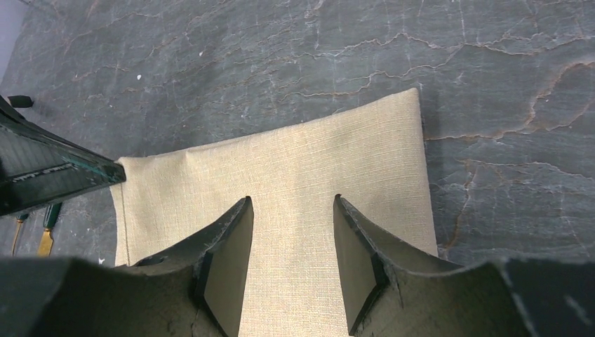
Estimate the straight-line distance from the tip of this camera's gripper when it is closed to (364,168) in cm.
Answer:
5.6

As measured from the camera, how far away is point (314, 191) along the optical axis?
19.9 centimetres

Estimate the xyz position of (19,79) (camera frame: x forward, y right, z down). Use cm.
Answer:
(53.6, -49.2, -16.0)

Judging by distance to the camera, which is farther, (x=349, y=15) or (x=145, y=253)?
(x=145, y=253)

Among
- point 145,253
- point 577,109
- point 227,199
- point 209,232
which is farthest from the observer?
point 145,253

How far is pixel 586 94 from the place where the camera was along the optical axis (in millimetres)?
144

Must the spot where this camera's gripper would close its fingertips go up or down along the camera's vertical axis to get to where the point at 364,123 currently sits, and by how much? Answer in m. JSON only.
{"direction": "up", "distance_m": 0.045}

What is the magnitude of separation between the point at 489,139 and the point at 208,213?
7.76 inches

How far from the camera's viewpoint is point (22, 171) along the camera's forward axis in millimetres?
210

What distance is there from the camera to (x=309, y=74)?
0.227 meters

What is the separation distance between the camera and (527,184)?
14.9 cm

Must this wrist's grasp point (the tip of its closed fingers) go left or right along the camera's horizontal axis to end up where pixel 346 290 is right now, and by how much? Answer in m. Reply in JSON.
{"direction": "right", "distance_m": 0.020}

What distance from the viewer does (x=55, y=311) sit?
3.1 centimetres

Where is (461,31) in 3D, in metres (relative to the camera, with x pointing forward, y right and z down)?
(0.179, 0.098, -0.082)

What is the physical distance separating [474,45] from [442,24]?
0.025 meters

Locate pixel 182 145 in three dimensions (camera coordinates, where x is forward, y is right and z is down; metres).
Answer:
(0.281, -0.105, -0.022)

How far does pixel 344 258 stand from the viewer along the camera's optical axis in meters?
0.114

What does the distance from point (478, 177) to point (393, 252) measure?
0.106 m

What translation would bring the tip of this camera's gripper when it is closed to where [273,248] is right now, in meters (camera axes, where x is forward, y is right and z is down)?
(0.062, -0.014, 0.038)

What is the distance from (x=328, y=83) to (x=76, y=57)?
16.54 inches

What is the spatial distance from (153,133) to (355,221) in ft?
0.871

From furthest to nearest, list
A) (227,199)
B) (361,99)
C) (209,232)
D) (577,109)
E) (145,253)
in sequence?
(145,253), (227,199), (361,99), (577,109), (209,232)

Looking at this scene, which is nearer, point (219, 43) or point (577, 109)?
point (577, 109)

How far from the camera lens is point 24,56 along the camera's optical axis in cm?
54.7

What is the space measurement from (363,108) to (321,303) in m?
0.123

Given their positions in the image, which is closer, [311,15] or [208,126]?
[311,15]

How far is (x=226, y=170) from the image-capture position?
23.4 centimetres
